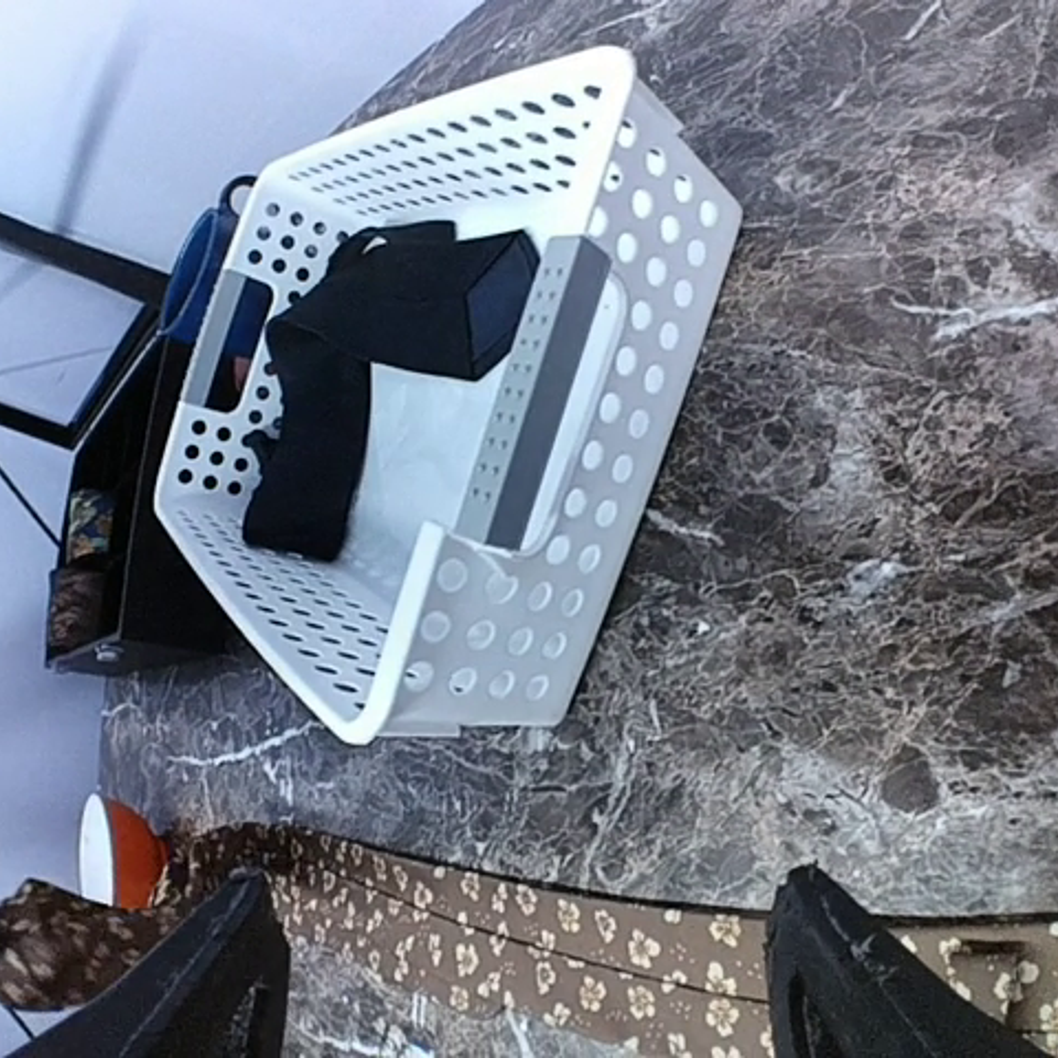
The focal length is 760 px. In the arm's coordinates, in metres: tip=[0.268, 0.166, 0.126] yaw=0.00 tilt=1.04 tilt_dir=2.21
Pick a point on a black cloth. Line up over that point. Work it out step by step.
Black cloth: pixel (371, 355)
Where the gripper would land: (853, 830)
Offset right in the picture ≈ -0.216 m
Offset up in the picture ≈ 0.222 m
Picture right, in the arm's axes = (cos(yaw), sin(yaw)) = (cos(0.00), sin(0.00)) = (1.000, 0.000)
Picture up, in the arm's axes = (-sin(yaw), cos(yaw)) = (0.000, 1.000)
Move = offset right × picture right + offset up × picture up = -0.216 × (1.000, 0.000) + 0.222 × (0.000, 1.000) = (-0.216, 0.222) m
New position = tip + move = (0.268, 0.166) + (-0.216, 0.222) = (0.052, 0.388) m
Distance to move = √((-0.216)² + 0.222²) = 0.310 m
Already lined up (within 0.02 m)? 0.310 ≥ 0.02, so no
